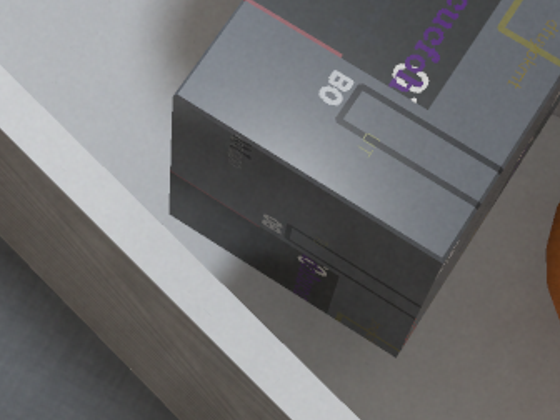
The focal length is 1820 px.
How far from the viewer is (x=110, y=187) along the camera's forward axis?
1.454ft

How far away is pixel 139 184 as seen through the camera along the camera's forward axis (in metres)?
0.52

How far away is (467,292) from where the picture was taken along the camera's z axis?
521 millimetres

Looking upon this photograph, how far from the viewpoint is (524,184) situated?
537 millimetres

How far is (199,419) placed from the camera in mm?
484

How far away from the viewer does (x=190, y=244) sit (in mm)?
518
